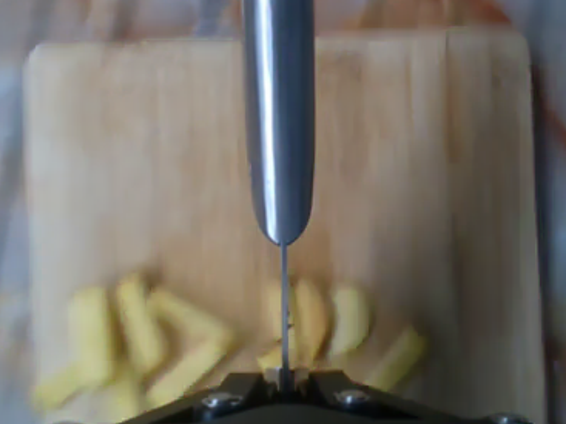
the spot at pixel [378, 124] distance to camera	33 cm
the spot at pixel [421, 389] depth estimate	32 cm
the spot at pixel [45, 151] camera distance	32 cm
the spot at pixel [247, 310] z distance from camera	32 cm
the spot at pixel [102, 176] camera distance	32 cm
